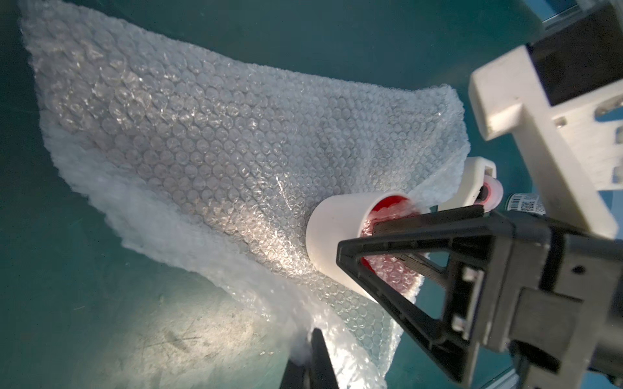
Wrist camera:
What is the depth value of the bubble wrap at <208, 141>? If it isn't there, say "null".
0.171 metres
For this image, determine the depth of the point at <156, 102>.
0.153 metres
